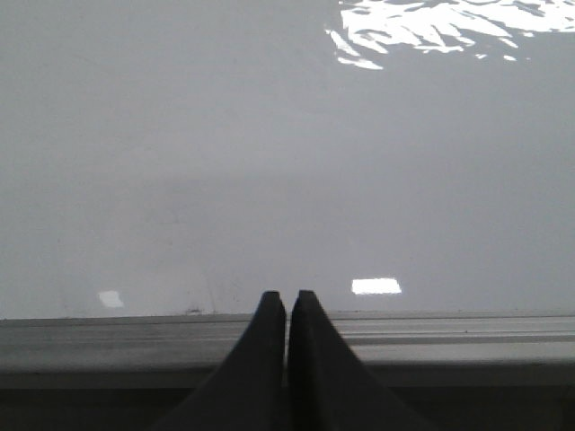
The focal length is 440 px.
- Estimate depth: pixel (282, 97). (in centimeters)
= 17.5
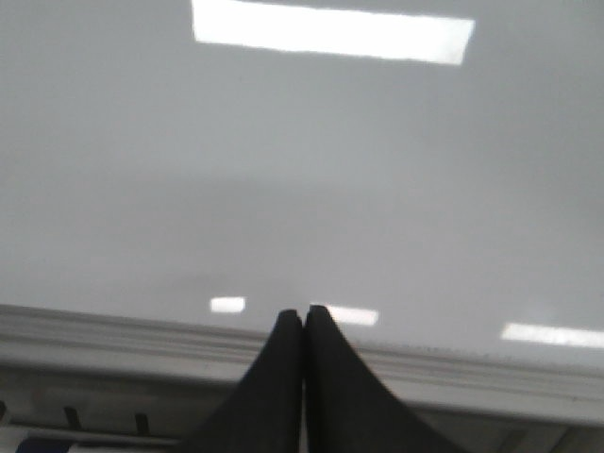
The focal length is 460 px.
- Estimate depth: pixel (453, 273). (in centimeters)
= 18.9
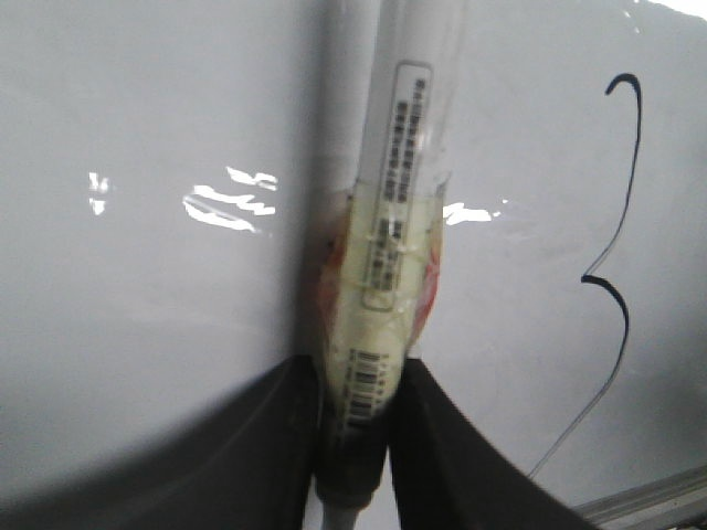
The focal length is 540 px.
- Estimate depth: pixel (457, 308). (in centimeters)
= 13.8
